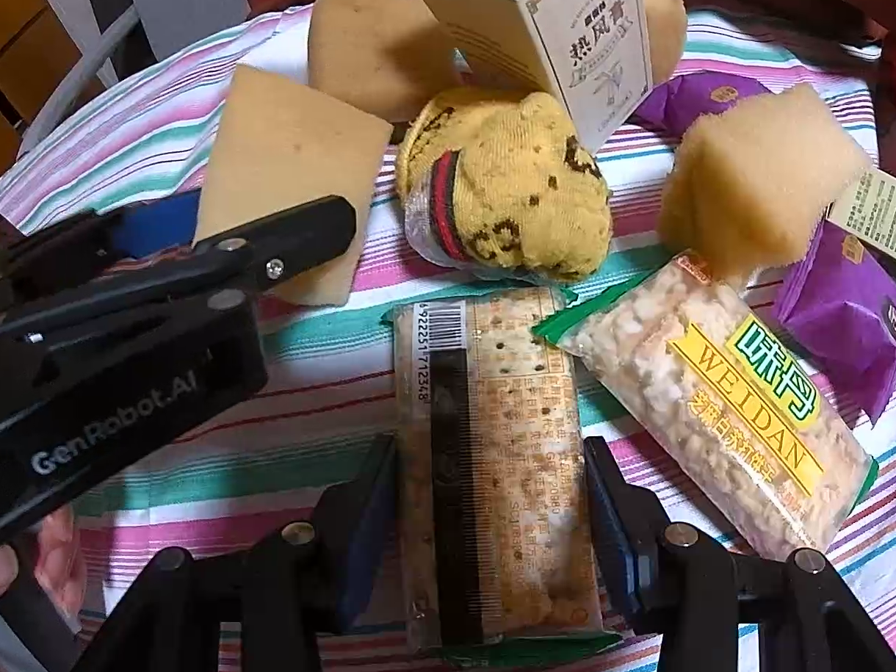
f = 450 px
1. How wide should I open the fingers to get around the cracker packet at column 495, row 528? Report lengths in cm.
4.6cm.
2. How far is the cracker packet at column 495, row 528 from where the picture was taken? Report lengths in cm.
10.0cm.
